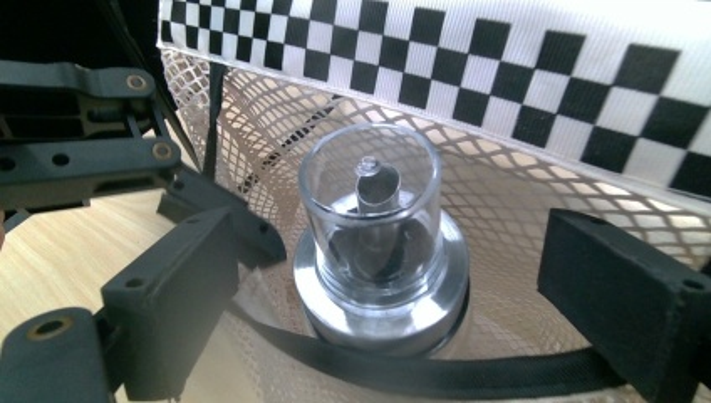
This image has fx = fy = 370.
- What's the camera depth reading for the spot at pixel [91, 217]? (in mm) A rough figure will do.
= 371
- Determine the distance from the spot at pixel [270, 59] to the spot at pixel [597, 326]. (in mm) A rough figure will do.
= 119
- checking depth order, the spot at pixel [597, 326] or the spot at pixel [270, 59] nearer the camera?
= spot at pixel [597, 326]
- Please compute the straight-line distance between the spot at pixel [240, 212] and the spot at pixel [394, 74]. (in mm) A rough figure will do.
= 63
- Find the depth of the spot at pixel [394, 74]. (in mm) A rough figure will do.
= 103
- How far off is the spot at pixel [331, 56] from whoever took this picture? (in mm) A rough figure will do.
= 112
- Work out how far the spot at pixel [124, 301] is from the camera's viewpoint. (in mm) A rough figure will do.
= 57
